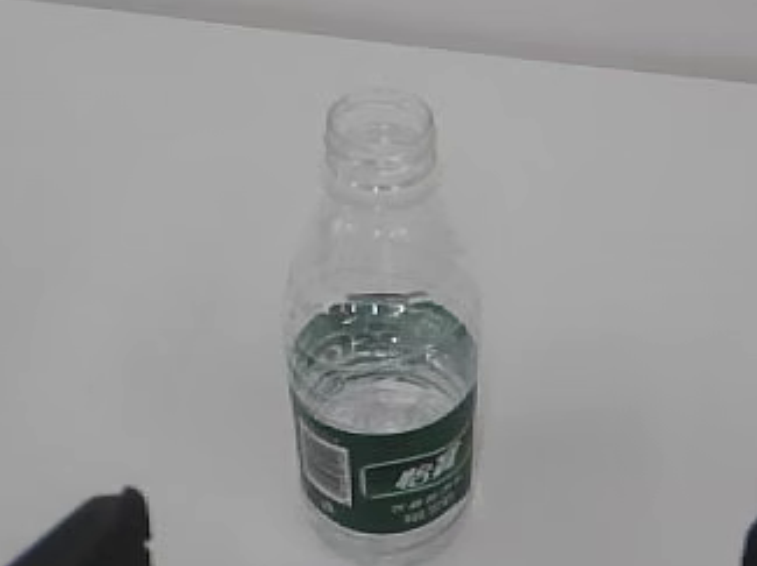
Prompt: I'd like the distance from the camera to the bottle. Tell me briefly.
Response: The distance from the camera to the bottle is 12.9 inches.

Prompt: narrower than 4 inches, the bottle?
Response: yes

